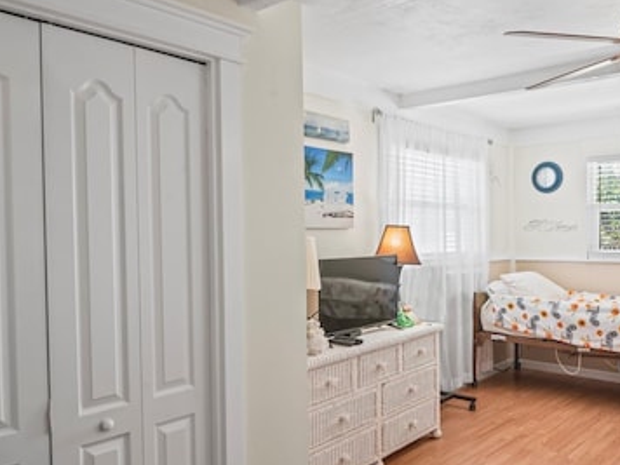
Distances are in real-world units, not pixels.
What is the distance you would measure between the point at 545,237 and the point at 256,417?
414 centimetres

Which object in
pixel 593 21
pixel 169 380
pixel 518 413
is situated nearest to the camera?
pixel 169 380

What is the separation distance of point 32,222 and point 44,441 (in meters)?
0.68

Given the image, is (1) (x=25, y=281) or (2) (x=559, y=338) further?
(2) (x=559, y=338)

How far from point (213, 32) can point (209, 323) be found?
1.09 m

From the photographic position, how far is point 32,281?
1.83 metres

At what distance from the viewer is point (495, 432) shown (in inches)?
148

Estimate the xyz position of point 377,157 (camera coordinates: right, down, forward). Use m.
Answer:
(0.50, -0.55, 4.21)

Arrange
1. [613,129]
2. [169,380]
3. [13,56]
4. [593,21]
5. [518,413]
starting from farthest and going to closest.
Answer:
[613,129], [518,413], [593,21], [169,380], [13,56]

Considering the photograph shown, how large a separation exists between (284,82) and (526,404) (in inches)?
128

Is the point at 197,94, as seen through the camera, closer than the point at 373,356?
Yes

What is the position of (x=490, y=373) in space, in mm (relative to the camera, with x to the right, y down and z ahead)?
(1684, 1312, 5228)

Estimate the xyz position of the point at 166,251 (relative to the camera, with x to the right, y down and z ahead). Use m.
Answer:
(-0.51, 0.07, 2.13)

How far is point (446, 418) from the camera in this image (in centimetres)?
410

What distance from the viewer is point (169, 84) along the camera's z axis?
215 centimetres

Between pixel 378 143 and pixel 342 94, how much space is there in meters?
0.48

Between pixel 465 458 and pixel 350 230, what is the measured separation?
5.37 ft

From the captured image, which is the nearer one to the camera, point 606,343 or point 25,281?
point 25,281

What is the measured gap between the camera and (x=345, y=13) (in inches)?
111

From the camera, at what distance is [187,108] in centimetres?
219

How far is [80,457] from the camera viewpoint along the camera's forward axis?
1.94 m

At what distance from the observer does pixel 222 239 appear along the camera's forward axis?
223cm

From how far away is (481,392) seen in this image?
471 centimetres
